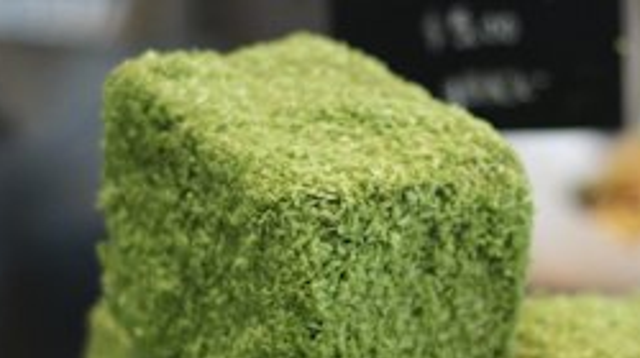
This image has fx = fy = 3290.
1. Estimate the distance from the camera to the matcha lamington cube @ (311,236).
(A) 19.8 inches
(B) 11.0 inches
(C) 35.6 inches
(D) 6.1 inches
A
